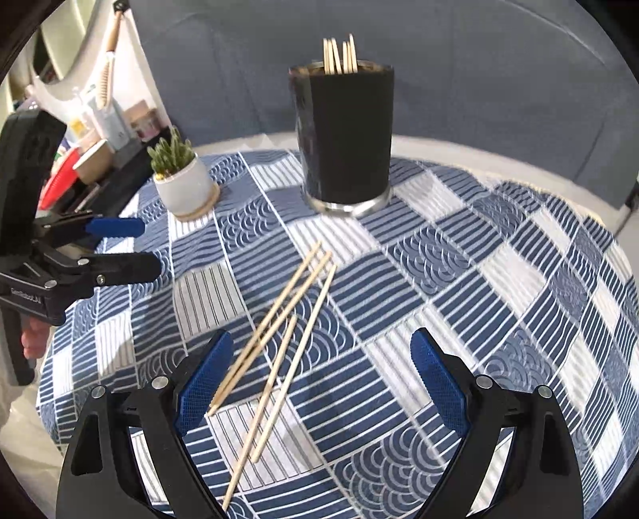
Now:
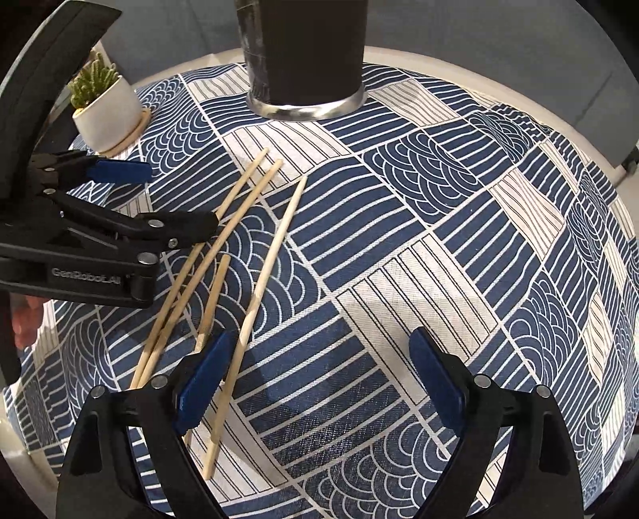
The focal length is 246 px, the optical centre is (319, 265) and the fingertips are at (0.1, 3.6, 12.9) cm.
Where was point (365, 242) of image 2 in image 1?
[384, 311]
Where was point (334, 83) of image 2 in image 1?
[368, 184]
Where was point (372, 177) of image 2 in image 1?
[392, 266]
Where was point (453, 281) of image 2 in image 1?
[444, 336]
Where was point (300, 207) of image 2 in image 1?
[343, 286]
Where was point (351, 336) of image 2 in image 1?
[373, 369]
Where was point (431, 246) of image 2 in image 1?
[429, 313]
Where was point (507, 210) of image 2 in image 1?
[492, 282]
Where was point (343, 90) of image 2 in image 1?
[375, 190]
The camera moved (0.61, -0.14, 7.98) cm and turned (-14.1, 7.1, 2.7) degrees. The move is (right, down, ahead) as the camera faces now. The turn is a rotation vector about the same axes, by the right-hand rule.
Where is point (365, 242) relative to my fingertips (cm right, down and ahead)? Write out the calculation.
In image 1: (384, 311)
Lens distortion: too large to triangulate
Depth by eye ~ 13.7 cm
Right of the camera = (x - centre x) * depth / focal length = (365 - 319) * 13.7 / 246 = 2.6 cm
Down from the camera = (y - centre y) * depth / focal length = (242 - 265) * 13.7 / 246 = -1.3 cm
From the fingertips = (right, down, depth) - fingertips = (2.6, -1.3, 13.7) - (0.1, 3.6, 12.9) = (2.5, -4.9, 0.8) cm
Between the fingers? no
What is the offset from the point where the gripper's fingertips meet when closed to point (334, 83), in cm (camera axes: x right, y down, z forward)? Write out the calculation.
In image 1: (368, 184)
Lens distortion: too large to triangulate
Depth by eye ~ 15.8 cm
Right of the camera ~ 1.2 cm
Down from the camera ~ -14.7 cm
From the fingertips = (right, down, depth) - fingertips = (1.2, -14.7, 15.8) - (0.1, 3.6, 12.9) = (1.1, -18.3, 2.9) cm
Between the fingers? no
